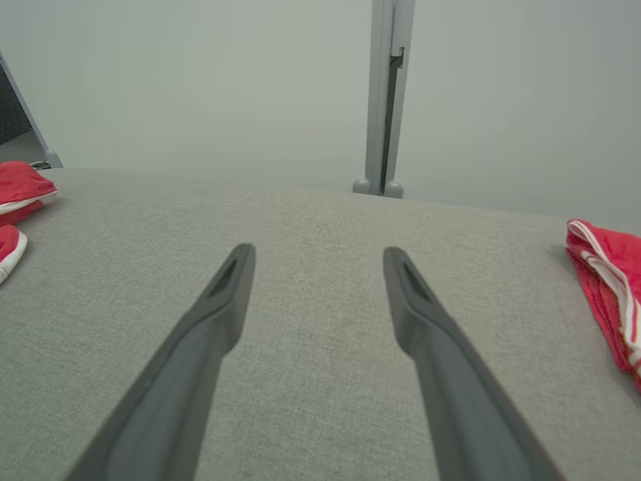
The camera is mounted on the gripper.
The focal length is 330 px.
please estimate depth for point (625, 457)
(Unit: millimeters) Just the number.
176
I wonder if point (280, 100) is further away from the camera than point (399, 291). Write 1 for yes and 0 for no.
1
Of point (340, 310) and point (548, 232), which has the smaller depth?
point (340, 310)
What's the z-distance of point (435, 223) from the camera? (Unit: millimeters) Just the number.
371
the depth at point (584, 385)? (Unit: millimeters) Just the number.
210
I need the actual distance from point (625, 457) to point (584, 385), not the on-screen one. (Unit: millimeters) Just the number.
44
